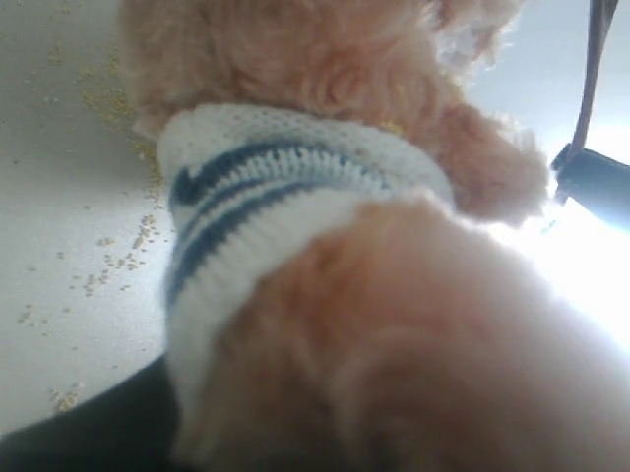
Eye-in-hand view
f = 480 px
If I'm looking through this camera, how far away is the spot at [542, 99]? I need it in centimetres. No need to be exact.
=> approximately 88 centimetres
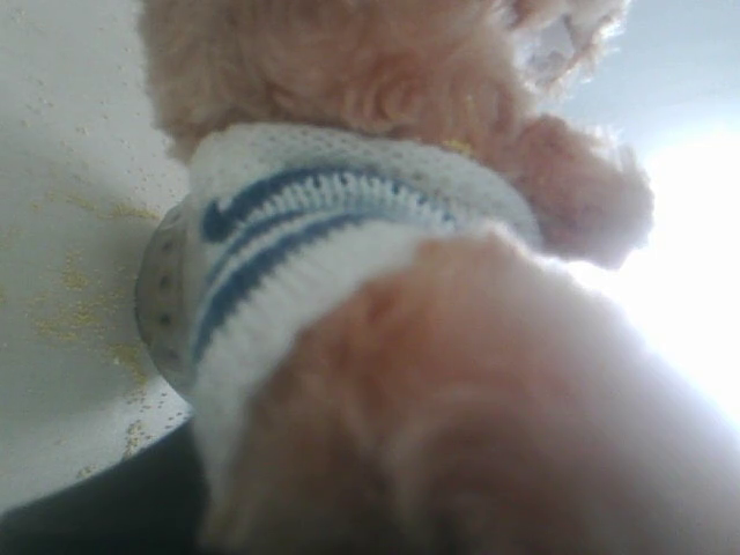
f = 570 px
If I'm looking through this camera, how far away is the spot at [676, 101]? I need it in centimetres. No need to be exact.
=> approximately 86 centimetres
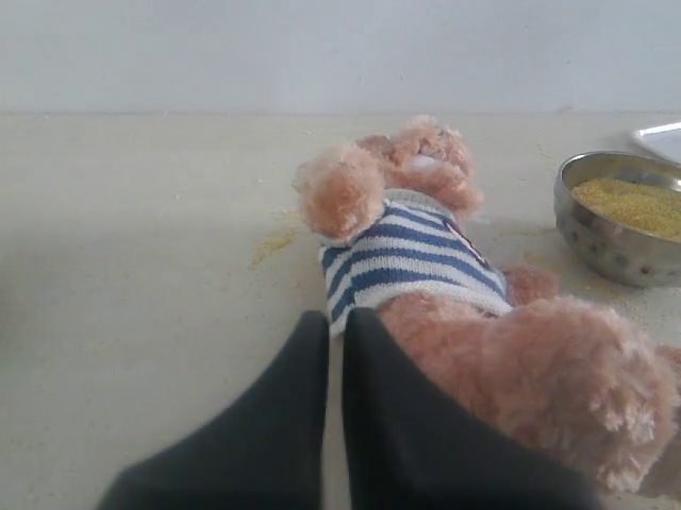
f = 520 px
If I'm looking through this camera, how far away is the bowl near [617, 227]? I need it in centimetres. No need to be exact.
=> approximately 36 centimetres
